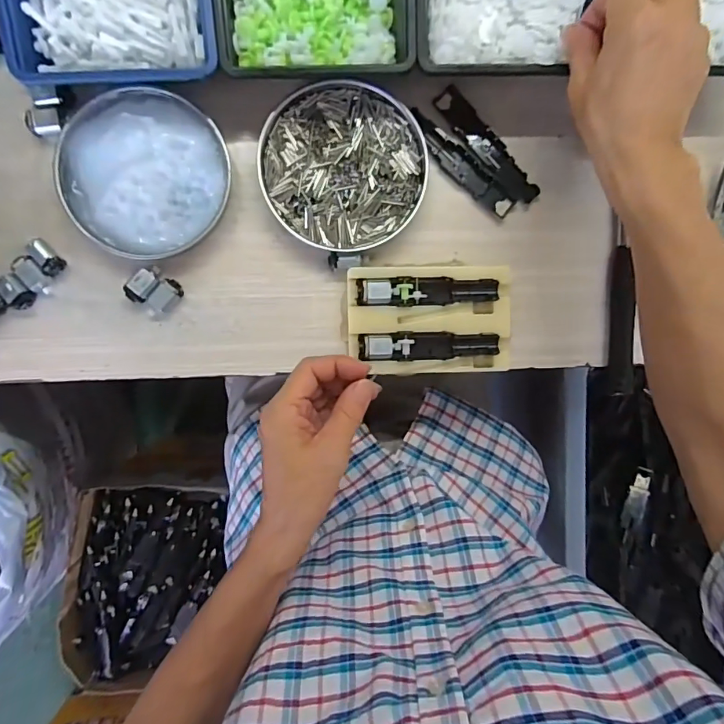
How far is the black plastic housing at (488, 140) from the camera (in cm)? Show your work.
Edges: (440, 93), (532, 201)
Actual size: about 12.3 cm
Size in the image = sqrt((532 - 440)^2 + (201 - 93)^2) = 142 px
Focal length: about 460 px
Depth = focal length * actual size / size in the image = 460 * 12.3 / 142 = 39.8 cm
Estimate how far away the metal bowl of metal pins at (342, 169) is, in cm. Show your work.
Edges: (337, 79), (337, 260)
Actual size: about 15.2 cm
Size in the image = 260 - 79 = 181 px
Depth = focal length * actual size / size in the image = 460 * 15.2 / 181 = 38.6 cm
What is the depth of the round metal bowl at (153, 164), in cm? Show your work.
Edges: (53, 172), (230, 172)
Actual size: about 14.4 cm
Size in the image = 230 - 53 = 177 px
Depth = focal length * actual size / size in the image = 460 * 14.4 / 177 = 37.4 cm
